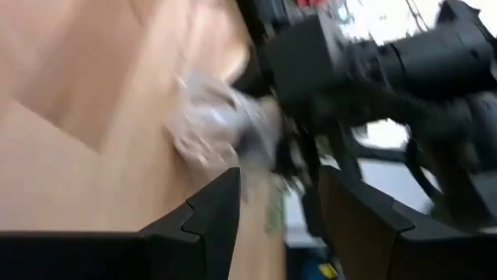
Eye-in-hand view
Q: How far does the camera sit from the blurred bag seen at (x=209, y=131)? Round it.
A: 20 centimeters
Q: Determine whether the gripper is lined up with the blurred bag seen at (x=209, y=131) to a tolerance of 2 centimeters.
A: no
